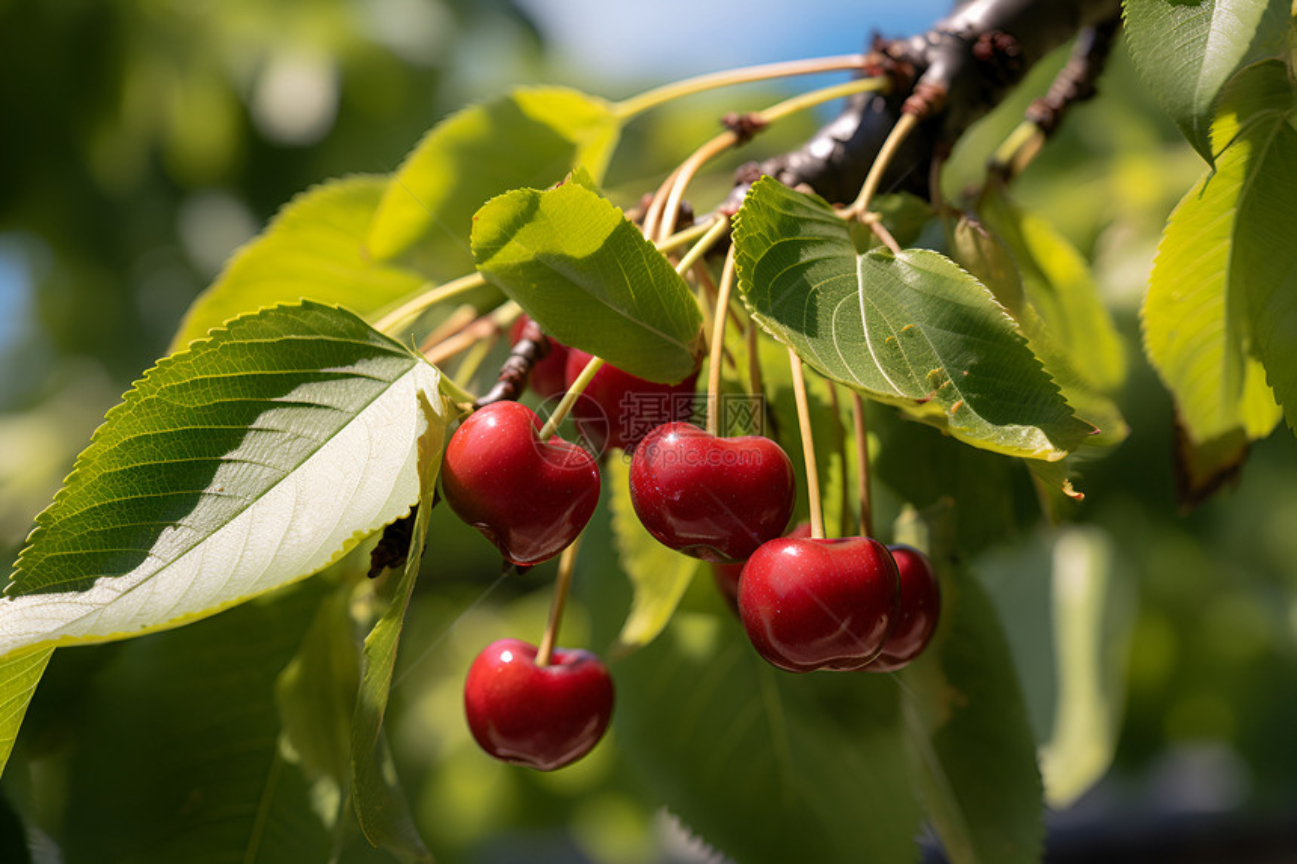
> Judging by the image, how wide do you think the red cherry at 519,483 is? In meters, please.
0.023 meters
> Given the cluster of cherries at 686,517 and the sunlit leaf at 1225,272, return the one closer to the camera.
the cluster of cherries
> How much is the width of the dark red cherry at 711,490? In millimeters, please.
24 millimeters
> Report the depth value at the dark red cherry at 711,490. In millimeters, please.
184 millimeters
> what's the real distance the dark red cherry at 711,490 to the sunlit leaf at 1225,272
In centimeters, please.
9.7 centimeters
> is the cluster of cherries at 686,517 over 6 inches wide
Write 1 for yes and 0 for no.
0
